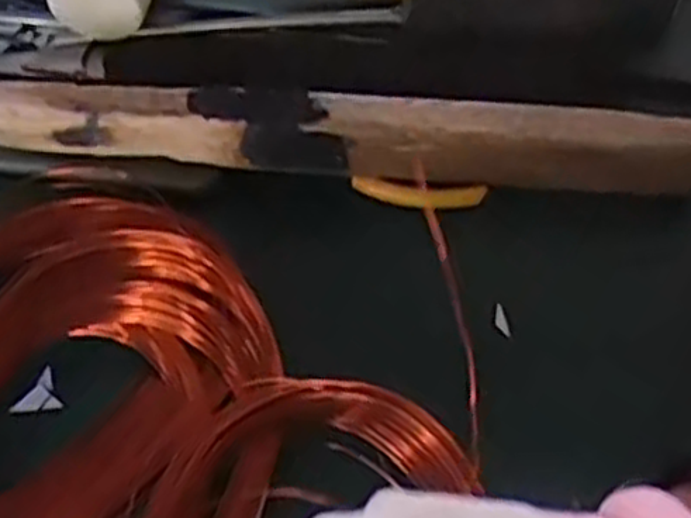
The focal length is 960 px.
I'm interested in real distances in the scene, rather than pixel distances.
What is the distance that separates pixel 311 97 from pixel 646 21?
0.447ft

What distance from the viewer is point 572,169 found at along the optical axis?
353mm

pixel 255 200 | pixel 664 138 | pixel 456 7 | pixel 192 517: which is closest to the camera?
pixel 192 517

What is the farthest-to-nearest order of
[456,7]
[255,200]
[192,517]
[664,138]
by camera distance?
[255,200] > [456,7] > [664,138] > [192,517]

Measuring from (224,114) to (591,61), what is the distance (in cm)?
15.0

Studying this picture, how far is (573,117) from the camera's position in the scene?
35.0 cm

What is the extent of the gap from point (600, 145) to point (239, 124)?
0.130 metres

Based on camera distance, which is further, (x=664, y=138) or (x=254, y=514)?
(x=664, y=138)

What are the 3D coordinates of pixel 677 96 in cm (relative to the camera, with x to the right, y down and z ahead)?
(13.3, -6.5, 38.8)

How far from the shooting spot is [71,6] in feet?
1.275

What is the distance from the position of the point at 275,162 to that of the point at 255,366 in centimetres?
8.3

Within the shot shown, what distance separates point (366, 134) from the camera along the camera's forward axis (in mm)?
349

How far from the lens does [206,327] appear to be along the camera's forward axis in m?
0.329

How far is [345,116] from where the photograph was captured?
1.152 feet

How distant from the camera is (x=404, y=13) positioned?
1.288 feet

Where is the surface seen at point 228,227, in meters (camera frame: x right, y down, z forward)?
(-0.056, -0.015, 0.459)

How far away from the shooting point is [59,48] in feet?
1.381

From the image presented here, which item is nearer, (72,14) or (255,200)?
(72,14)

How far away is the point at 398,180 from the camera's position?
36.3 centimetres

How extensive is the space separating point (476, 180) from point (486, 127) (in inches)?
0.86

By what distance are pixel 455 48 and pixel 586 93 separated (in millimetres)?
57

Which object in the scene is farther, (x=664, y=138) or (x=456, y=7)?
(x=456, y=7)

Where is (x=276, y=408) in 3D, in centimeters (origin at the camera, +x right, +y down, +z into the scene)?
(-2.2, 4.8, 30.5)
